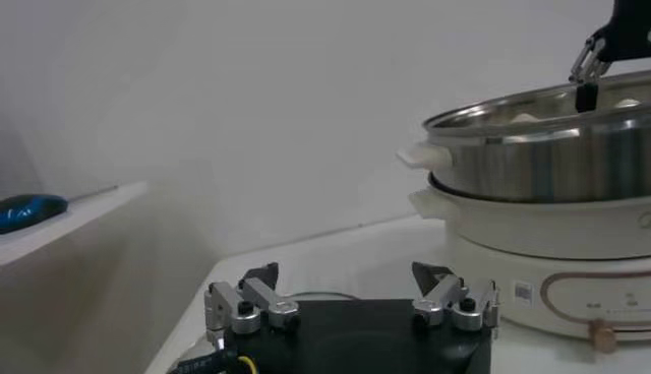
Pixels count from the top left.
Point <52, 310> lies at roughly 77.2 cm from the camera.
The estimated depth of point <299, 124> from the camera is 68.7 cm.
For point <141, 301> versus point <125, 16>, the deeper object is point <141, 301>.
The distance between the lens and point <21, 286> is 75.6 cm.
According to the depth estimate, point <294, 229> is 73.9 cm from the camera.
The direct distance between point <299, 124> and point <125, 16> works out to 38.7 cm.
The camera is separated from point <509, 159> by 29.7 cm.
